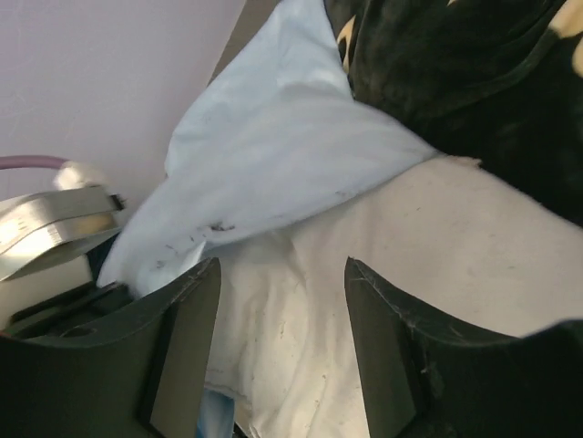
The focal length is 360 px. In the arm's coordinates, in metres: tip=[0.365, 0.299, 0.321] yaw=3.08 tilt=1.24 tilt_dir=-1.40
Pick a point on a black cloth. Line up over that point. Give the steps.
Black cloth: at (455, 83)
Going straight down, the gripper lands at: (420, 302)
Offset right in the picture ≈ 0.061 m
Offset up in the picture ≈ 0.203 m
Picture right, in the arm's axes = (cos(yaw), sin(yaw)) = (cos(3.08), sin(3.08)) = (-0.998, 0.062)
Picture up, in the arm's axes = (-sin(yaw), cos(yaw)) = (-0.062, -0.998)
Move = offset right × picture right + offset up × picture up = 0.061 × (-0.998, 0.062) + 0.203 × (-0.062, -0.998) = (-0.073, -0.199) m
New position = tip + move = (0.365, 0.299) + (-0.073, -0.199) = (0.292, 0.100) m
Length of the move = √((-0.073)² + (-0.199)²) = 0.212 m
Lined up already (within 0.02 m)? 0.212 ≥ 0.02, so no
